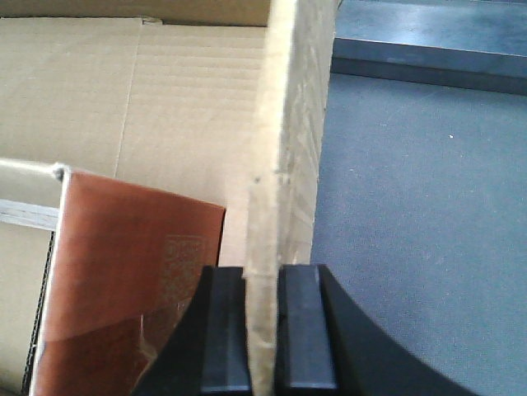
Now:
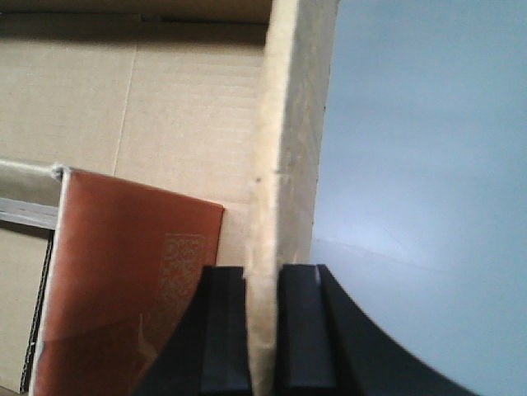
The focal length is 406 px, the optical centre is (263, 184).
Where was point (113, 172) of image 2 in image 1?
[114, 174]
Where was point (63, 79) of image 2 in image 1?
[63, 81]
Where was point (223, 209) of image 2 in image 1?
[224, 211]
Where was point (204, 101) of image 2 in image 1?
[203, 102]
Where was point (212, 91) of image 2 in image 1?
[211, 92]
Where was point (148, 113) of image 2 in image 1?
[148, 114]
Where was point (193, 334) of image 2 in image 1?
on the gripper
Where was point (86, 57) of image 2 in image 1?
[85, 58]
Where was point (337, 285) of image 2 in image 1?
on the gripper
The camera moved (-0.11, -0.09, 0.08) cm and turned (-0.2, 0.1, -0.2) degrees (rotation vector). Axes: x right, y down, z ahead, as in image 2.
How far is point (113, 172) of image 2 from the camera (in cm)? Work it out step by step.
In image 1: (114, 174)
Lens distortion: small
Corrected for the turn = (114, 174) rotated by (0.2, -0.1, 0.2) degrees = (113, 172)
Parallax in x = 113 - 113 = 0 px, too small to triangulate
Depth by eye ≈ 29.8 cm
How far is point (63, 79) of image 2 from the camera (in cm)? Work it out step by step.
In image 1: (63, 81)
Lens distortion: small
Corrected for the turn = (63, 81) rotated by (0.2, -0.1, 0.2) degrees = (62, 79)
Parallax in x = 62 - 63 = -1 px, too small to triangulate
Depth by eye ≈ 32.4 cm
